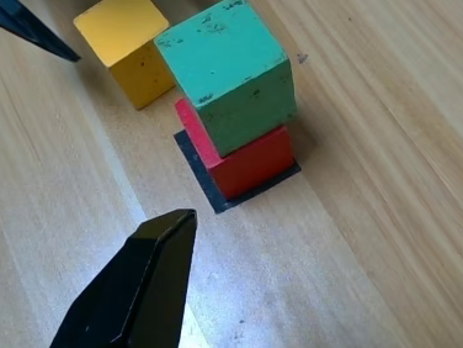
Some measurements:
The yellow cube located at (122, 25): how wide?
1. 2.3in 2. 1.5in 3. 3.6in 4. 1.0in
2
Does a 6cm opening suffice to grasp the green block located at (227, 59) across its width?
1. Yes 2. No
1
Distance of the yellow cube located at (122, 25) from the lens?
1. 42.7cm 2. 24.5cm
2
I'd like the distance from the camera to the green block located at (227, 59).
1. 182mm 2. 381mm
1
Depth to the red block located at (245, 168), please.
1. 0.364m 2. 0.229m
2
